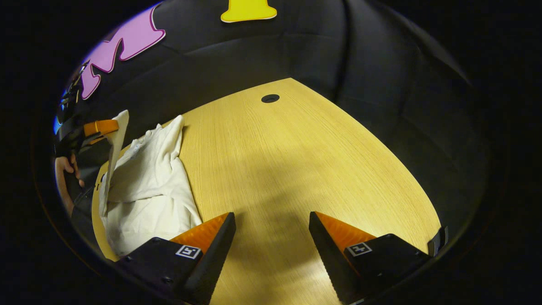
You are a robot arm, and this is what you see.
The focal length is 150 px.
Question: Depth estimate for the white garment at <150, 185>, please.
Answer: approx. 24.4 cm

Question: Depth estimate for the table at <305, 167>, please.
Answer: approx. 24.2 cm

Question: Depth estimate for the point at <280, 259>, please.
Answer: approx. 14.7 cm

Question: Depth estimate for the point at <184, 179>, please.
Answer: approx. 24.8 cm

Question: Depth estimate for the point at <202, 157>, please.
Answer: approx. 29.5 cm

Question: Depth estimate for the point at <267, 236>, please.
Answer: approx. 17.4 cm

